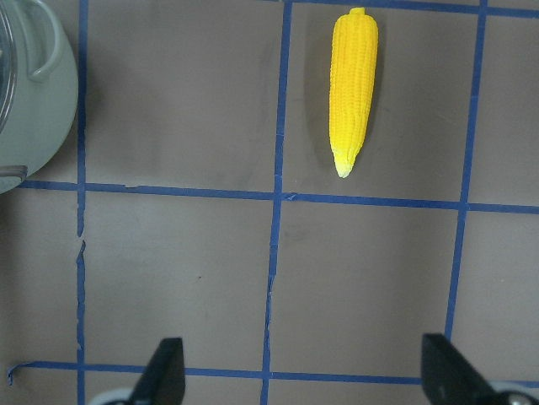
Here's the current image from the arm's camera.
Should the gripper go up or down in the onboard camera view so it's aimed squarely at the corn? Up.
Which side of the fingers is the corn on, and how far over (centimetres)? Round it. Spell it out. Right eight centimetres.
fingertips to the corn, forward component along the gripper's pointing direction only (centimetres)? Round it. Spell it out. Twenty-nine centimetres.
